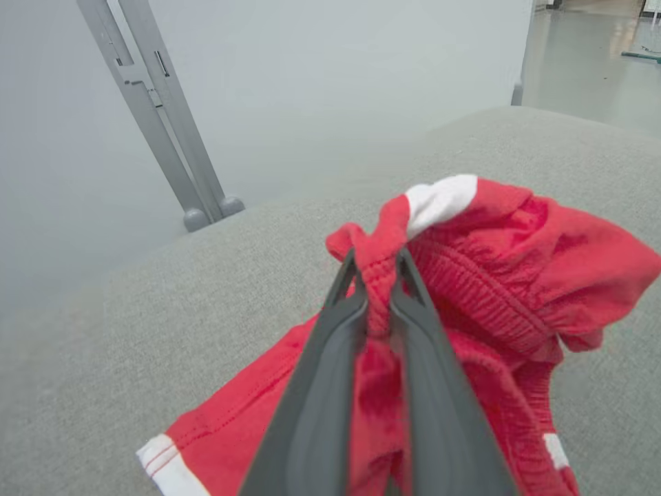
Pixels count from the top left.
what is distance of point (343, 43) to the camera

about 63.8 centimeters

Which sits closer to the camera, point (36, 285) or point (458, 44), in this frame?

point (36, 285)

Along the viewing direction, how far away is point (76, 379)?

about 24.4 centimeters

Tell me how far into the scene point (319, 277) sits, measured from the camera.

about 27.7 centimeters

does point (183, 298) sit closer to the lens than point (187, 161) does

yes

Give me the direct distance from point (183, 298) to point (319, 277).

about 11.2 centimeters

